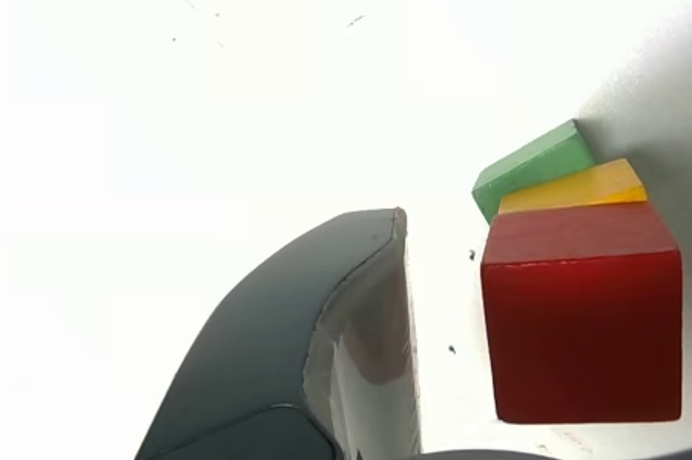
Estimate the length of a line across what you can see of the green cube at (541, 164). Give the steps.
Real size ≈ 4.0 cm
Edge pixels: (475, 200), (584, 141)
Apparent size = √((584 − 475)² + (200 − 141)²) = 124 px
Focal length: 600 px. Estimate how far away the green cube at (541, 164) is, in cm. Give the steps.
Depth = focal length × real size ÷ apparent size = 600 × 4.0 ÷ 124 = 19.4 cm
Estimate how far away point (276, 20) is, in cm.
23.6
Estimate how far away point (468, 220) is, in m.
0.25
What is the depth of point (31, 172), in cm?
28.7
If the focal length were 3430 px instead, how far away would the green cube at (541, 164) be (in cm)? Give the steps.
Depth = focal length × real size ÷ apparent size = 3430 × 4.0 ÷ 124 = 110.6 cm
